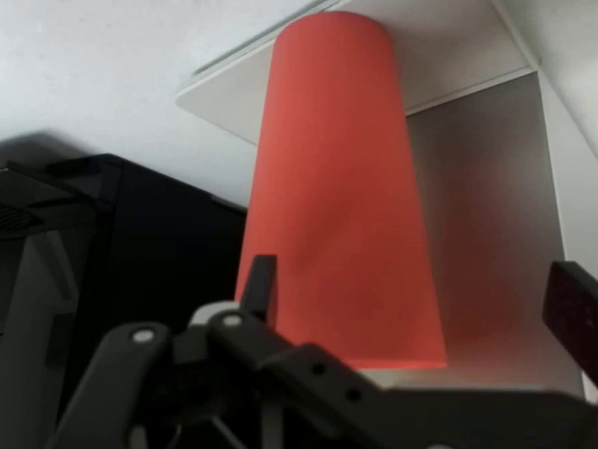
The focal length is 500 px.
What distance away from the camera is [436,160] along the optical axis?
0.28 m

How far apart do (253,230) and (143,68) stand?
0.536 ft

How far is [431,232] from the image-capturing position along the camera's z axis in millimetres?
265

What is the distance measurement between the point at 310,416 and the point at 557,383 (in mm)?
163

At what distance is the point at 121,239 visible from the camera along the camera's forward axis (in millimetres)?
398

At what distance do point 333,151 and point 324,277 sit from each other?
5.1 cm

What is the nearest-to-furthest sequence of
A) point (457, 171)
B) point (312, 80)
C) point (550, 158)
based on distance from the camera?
point (312, 80) → point (550, 158) → point (457, 171)

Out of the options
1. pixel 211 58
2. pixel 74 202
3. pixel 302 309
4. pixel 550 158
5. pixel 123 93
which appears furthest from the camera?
pixel 74 202

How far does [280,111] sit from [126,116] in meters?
0.19

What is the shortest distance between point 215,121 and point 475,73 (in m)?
0.15

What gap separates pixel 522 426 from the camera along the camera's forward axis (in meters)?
0.09

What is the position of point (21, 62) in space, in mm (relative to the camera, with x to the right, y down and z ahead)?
(-164, -96, 302)

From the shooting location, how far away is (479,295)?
0.785 ft

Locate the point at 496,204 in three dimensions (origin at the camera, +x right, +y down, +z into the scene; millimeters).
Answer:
(99, -10, 246)

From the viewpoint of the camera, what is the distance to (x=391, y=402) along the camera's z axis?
0.08 m

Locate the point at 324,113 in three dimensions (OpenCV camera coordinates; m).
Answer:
(0.010, -0.044, 0.198)

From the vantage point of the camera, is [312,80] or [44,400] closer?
[312,80]

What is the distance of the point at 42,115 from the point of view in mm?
358

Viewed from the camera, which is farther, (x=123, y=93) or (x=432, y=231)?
(x=123, y=93)

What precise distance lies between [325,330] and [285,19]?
0.557 ft

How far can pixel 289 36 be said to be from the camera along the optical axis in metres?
0.23

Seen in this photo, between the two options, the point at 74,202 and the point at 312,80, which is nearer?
the point at 312,80

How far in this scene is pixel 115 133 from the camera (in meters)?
0.38
